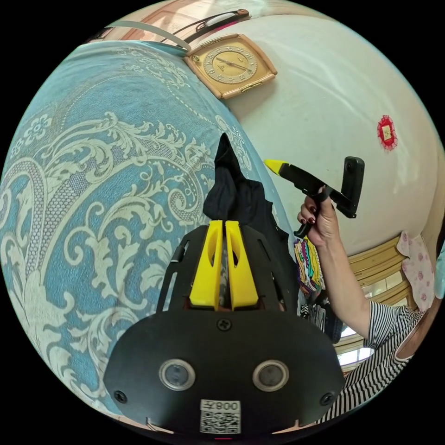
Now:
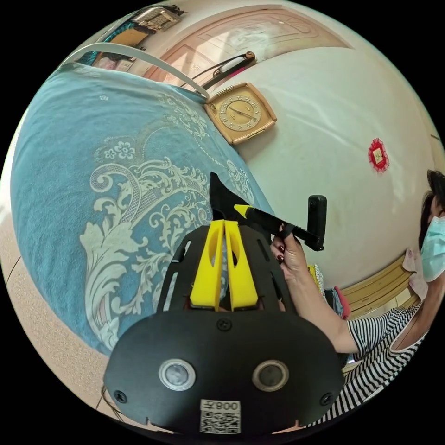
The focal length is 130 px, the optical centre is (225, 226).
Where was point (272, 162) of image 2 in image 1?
[271, 120]
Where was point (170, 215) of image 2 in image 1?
[107, 222]
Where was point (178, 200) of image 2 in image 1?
[124, 185]
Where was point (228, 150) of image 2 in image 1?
[217, 105]
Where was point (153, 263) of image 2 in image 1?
[99, 334]
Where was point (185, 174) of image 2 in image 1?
[144, 132]
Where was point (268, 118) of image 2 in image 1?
[266, 71]
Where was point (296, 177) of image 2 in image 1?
[299, 139]
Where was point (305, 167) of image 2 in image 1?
[309, 129]
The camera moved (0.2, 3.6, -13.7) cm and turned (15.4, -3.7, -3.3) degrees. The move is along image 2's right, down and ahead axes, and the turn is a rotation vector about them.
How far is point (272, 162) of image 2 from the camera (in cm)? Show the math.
In image 1: (271, 120)
Lens distortion: too large to triangulate
Estimated depth ≈ 92.9 cm
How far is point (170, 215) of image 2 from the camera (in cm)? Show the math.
In image 1: (107, 222)
Lens distortion: too large to triangulate
Estimated depth ≈ 22.9 cm
